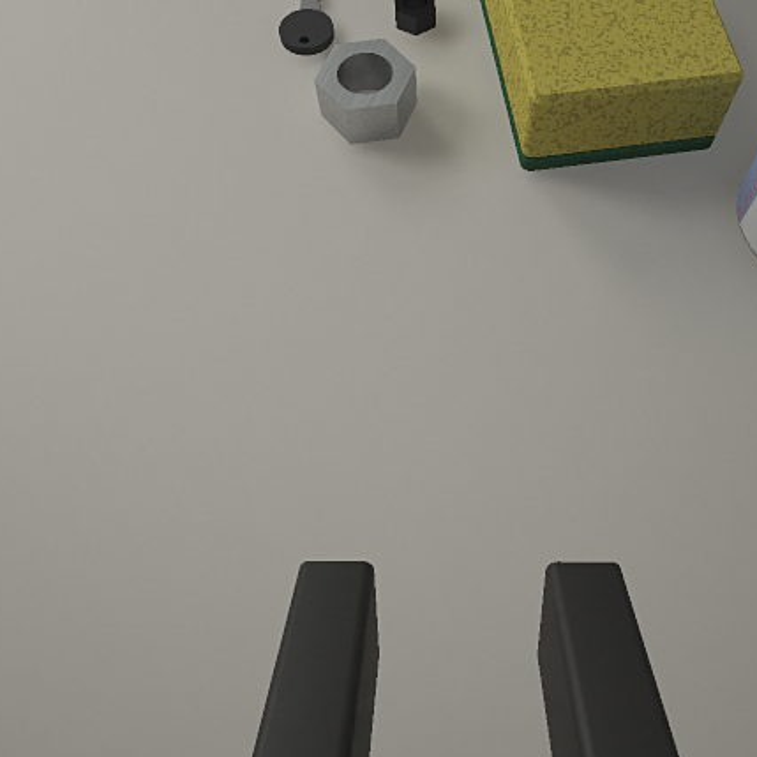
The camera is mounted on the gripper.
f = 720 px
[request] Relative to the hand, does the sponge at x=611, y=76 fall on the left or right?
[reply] right
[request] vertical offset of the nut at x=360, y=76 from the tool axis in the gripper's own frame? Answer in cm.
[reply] 6.0 up
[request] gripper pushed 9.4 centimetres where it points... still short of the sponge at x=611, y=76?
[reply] yep
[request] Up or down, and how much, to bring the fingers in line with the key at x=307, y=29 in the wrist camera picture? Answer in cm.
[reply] 7.5 up
